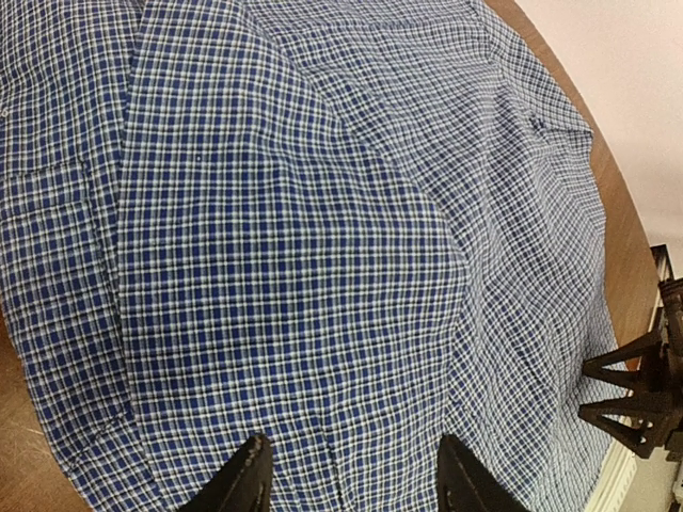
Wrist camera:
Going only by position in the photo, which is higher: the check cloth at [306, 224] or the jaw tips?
The check cloth at [306, 224] is higher in the photo.
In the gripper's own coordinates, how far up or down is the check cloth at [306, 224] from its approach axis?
Move 38 millimeters up.
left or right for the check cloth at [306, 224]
Left, that's it.
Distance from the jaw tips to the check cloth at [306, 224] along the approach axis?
Roughly 89 millimeters.
